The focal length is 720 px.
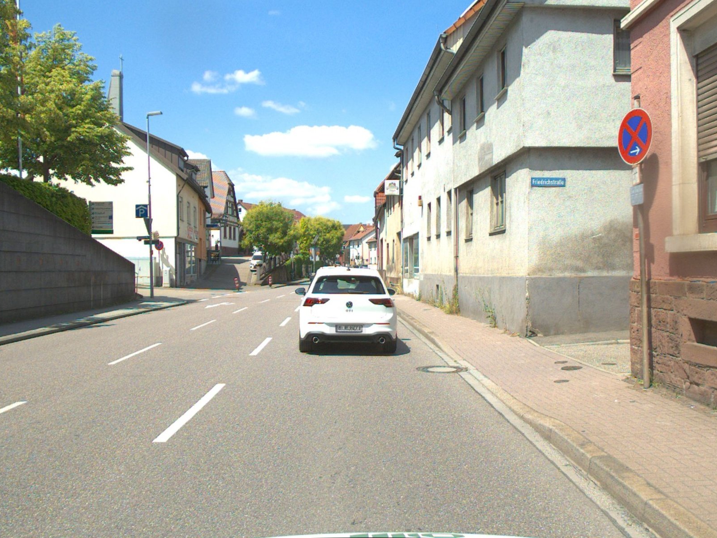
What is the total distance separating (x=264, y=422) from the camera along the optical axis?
7116 millimetres

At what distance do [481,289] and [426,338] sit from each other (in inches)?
61.4

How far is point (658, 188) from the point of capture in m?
7.91

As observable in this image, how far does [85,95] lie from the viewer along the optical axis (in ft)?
95.9

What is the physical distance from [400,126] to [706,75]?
25.4 m

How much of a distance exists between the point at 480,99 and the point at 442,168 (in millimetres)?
6056

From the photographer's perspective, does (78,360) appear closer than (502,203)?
Yes

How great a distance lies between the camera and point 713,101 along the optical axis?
23.3 ft

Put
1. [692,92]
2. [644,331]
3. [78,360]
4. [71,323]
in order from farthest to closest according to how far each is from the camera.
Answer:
[71,323] > [78,360] > [644,331] > [692,92]

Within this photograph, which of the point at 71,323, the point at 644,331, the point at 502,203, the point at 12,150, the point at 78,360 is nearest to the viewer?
the point at 644,331

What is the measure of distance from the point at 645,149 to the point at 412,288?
83.4ft

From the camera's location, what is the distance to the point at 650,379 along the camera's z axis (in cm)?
803

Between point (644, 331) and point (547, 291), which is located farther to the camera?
point (547, 291)

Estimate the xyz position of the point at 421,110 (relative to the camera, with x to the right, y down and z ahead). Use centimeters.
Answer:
(239, -573, 2734)

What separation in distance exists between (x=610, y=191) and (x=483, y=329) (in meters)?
3.86

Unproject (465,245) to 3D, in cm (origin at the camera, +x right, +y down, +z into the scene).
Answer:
(281, -58, 1891)

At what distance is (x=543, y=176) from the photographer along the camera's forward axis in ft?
43.5

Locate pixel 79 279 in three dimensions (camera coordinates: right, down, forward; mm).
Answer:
(-9418, 323, 24616)

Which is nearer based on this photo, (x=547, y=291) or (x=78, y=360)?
(x=78, y=360)

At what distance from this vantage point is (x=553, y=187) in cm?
1326

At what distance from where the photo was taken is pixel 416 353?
42.3 feet

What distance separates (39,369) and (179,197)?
38625mm

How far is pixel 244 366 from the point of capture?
11086 millimetres
